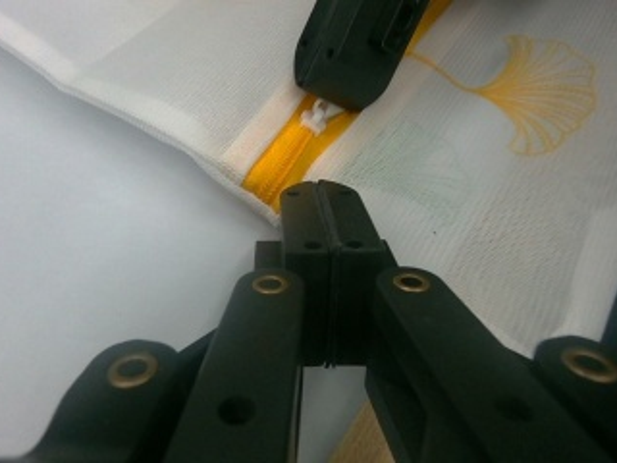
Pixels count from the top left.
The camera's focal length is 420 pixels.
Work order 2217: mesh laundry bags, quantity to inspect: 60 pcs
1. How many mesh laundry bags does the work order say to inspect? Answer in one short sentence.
The work order says to inspect 60 pcs.
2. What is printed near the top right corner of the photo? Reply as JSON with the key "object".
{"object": "ginkgo leaf"}
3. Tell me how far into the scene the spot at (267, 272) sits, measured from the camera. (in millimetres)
75
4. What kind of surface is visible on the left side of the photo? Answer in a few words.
A smooth, pale surface
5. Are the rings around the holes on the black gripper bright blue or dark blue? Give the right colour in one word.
Brass
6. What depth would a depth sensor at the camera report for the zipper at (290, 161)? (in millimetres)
117
